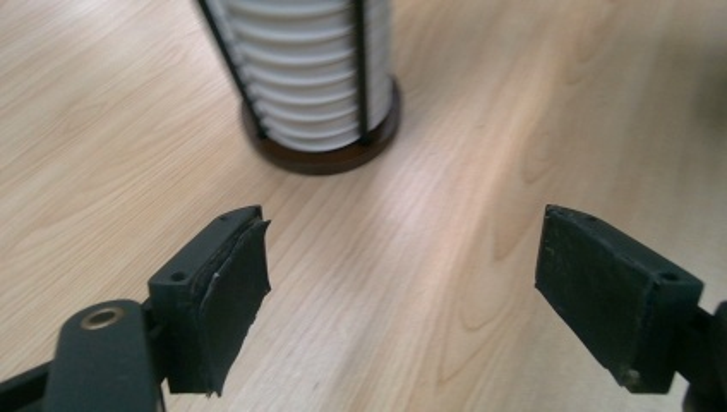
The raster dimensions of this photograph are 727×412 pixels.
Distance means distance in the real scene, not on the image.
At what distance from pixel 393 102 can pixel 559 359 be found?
0.171 meters

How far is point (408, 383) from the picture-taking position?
167mm

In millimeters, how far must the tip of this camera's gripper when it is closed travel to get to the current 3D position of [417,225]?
98

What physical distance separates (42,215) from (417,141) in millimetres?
228

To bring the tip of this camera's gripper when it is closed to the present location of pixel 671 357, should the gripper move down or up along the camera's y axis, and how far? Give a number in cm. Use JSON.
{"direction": "down", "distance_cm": 2.1}

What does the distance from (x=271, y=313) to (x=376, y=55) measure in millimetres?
138

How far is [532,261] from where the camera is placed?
196 millimetres

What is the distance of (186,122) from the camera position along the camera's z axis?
24.8 cm

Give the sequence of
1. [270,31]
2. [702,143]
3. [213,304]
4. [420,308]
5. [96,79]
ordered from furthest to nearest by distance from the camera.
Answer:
1. [96,79]
2. [702,143]
3. [420,308]
4. [270,31]
5. [213,304]

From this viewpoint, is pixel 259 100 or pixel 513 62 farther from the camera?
pixel 513 62

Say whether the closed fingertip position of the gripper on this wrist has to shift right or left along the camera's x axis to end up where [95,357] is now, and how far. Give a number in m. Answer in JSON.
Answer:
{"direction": "left", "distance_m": 0.049}

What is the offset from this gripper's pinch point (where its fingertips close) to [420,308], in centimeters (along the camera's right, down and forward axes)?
(1.9, 4.4, 7.2)

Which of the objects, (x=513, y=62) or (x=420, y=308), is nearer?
(x=420, y=308)

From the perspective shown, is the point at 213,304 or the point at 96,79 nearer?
the point at 213,304

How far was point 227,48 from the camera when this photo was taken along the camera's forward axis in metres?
0.172

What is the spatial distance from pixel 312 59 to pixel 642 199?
20.1cm

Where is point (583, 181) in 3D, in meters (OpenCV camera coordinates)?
(0.133, -0.014, 0.221)

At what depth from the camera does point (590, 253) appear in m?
0.079

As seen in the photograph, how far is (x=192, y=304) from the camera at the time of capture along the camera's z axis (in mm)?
64

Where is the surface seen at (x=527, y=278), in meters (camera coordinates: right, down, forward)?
(0.085, 0.038, 0.191)

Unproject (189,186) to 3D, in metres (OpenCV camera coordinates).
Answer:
(-0.104, -0.011, 0.223)

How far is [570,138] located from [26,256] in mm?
327

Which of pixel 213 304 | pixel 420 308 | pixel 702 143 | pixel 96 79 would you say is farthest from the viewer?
pixel 96 79

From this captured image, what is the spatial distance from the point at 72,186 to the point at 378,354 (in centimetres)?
20.6

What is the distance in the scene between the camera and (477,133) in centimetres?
24.2

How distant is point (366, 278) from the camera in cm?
19.3

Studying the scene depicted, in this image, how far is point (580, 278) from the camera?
0.083 meters
